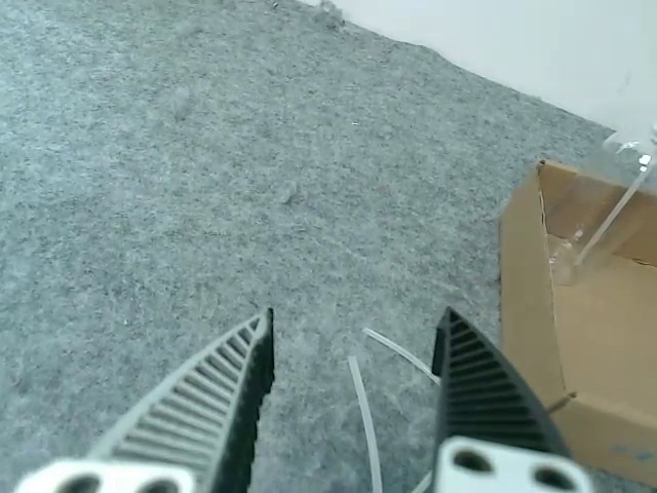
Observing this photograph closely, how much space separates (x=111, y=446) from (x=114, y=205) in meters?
0.20

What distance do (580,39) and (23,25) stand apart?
0.47m

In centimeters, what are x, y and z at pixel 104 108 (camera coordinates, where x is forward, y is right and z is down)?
(30.6, -14.7, -9.5)

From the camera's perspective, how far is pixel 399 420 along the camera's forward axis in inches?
8.20

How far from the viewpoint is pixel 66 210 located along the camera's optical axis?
250mm

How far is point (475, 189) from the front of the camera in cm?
33.5

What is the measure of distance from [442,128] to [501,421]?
322 millimetres

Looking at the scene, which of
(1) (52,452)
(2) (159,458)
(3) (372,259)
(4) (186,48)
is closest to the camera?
(2) (159,458)

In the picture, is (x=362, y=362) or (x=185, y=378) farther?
(x=362, y=362)

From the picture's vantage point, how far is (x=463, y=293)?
0.854 feet

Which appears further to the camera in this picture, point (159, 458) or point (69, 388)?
point (69, 388)

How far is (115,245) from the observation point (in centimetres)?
23.9

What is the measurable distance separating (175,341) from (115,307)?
3.4 centimetres

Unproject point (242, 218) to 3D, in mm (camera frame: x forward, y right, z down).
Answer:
(262, -48, -20)

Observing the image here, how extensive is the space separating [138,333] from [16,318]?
0.179 ft

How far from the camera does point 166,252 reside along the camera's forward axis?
242 millimetres

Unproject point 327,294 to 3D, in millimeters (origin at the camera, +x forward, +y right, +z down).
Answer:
(243, 0, 22)

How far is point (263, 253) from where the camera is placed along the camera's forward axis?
0.822ft

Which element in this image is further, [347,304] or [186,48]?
[186,48]

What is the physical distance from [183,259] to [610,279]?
0.27m

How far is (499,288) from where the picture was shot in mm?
273

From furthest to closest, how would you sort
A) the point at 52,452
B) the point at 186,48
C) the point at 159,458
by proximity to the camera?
the point at 186,48 > the point at 52,452 > the point at 159,458

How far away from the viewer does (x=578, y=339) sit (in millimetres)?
273
